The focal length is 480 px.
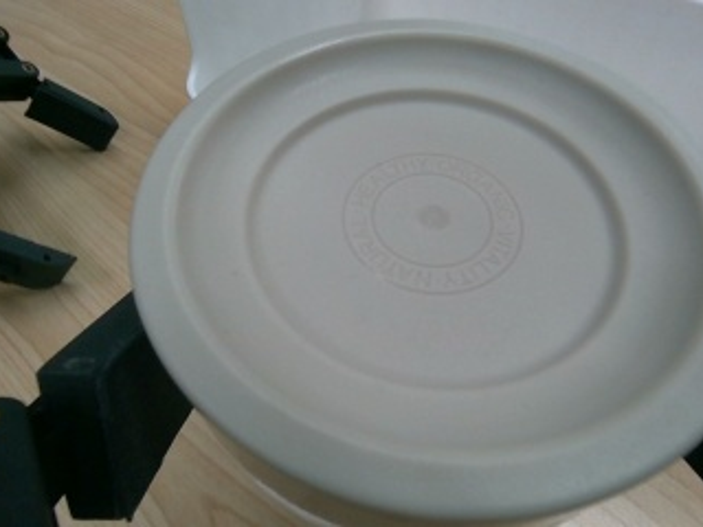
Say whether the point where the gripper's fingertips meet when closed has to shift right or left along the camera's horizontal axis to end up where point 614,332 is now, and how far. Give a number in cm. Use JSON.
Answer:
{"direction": "right", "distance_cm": 2.5}

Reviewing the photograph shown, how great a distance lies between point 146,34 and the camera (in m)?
0.358

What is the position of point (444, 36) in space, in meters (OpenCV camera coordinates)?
(0.018, -0.044, 0.092)

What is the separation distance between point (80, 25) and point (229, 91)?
1.217 ft

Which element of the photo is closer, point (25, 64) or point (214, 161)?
point (214, 161)

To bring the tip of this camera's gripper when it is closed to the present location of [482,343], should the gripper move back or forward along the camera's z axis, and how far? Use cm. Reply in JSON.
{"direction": "back", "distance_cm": 4.4}

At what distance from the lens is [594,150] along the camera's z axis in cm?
8.3

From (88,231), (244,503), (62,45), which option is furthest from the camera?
(62,45)

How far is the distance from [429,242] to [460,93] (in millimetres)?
33

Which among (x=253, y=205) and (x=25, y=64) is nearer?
(x=253, y=205)

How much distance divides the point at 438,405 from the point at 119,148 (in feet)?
0.903

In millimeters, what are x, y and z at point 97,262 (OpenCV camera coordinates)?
(-120, 0, 230)

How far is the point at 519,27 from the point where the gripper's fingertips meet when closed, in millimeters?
183

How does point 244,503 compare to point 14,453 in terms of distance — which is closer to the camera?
point 14,453

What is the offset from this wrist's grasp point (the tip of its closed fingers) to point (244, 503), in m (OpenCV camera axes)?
(-0.049, 0.076, 0.052)

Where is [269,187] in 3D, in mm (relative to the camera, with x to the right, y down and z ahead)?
(-14, -13, 82)

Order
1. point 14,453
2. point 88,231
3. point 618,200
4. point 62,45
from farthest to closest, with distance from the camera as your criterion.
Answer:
point 62,45 → point 88,231 → point 618,200 → point 14,453

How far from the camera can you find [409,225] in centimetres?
7.9

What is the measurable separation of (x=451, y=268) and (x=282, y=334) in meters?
0.028

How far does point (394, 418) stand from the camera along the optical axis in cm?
6.0

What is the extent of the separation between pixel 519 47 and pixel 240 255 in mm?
66

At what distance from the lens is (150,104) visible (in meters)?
0.304

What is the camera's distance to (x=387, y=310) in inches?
2.80

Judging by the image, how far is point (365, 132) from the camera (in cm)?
8.8

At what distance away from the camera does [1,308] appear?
0.707 feet

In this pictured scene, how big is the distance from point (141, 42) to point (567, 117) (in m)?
0.352

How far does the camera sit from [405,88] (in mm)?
92
